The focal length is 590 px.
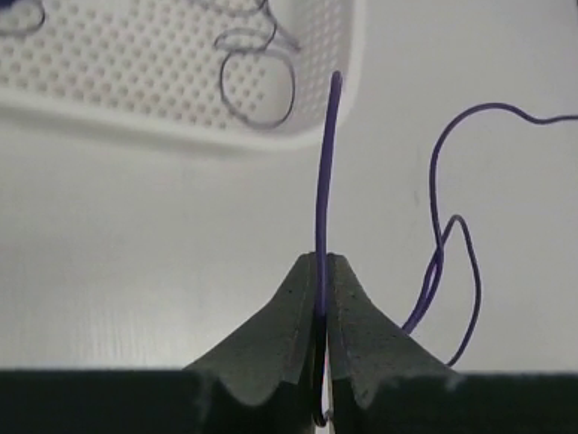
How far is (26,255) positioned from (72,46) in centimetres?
15.1

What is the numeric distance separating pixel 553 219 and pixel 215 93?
0.390 meters

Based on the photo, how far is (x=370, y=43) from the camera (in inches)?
21.56

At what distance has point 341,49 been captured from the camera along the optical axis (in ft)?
1.445

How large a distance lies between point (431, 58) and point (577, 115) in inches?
8.56

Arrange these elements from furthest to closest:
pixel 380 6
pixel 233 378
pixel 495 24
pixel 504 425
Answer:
1. pixel 495 24
2. pixel 380 6
3. pixel 233 378
4. pixel 504 425

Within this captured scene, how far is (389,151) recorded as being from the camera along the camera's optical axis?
53.8cm

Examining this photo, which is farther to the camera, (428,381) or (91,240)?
(91,240)

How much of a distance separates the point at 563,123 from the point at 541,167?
2.97 inches

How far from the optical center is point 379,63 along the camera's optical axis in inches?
21.64

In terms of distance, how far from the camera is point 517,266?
583mm

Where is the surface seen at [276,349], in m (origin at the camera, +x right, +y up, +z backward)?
(-0.002, -0.019, -0.087)

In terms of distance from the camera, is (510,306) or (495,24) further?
(495,24)

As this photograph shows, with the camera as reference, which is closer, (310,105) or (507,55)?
(310,105)

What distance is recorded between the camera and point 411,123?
55.4 cm

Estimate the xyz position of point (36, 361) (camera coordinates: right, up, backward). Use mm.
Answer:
(-163, -93, -390)

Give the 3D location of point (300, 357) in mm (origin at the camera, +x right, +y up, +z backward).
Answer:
(2, -20, -85)

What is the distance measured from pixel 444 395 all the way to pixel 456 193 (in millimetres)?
555

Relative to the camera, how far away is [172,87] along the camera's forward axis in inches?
17.82

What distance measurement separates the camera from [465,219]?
1.848ft

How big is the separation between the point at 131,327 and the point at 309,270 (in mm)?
313

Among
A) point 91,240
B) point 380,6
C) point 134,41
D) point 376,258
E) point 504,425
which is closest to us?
point 504,425

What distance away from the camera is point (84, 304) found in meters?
0.407
